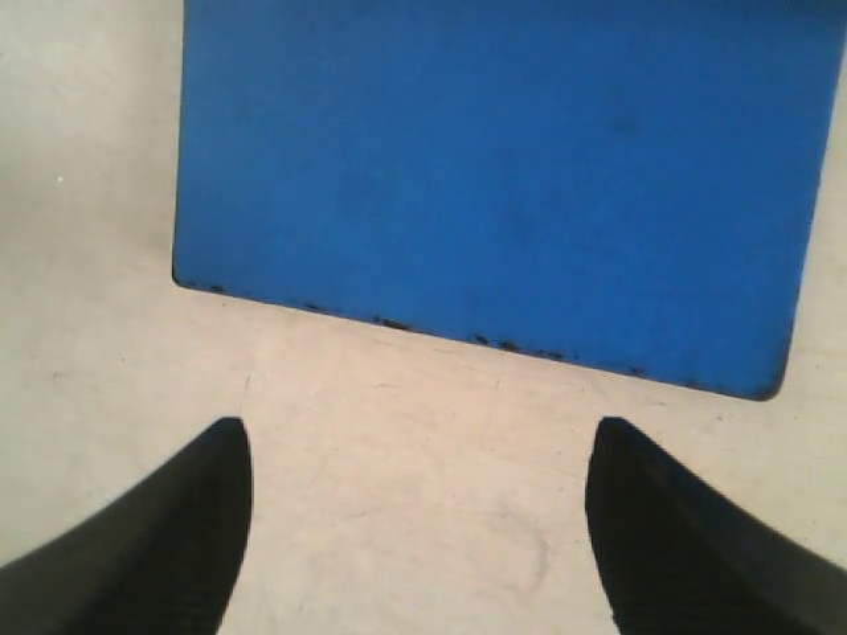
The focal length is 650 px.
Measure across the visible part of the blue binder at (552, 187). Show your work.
Actual span ≈ 19.3 cm
Edge pixels: (179, 170), (814, 200)
Span in the image = √((814 − 179)² + (200 − 170)²) = 636 px
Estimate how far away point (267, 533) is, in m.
0.235
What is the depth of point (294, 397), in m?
0.228
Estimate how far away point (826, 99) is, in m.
0.153
